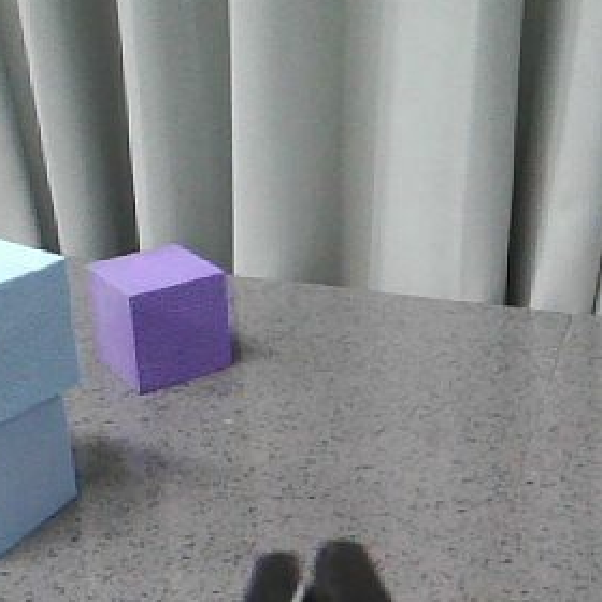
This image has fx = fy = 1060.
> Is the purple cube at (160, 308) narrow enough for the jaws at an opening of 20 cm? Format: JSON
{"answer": true}
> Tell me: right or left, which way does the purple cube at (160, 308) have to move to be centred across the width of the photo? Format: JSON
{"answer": "right"}
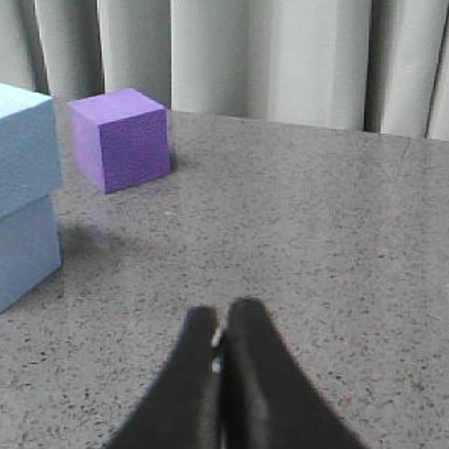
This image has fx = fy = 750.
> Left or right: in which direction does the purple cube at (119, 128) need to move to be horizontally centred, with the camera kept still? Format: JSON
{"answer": "right"}
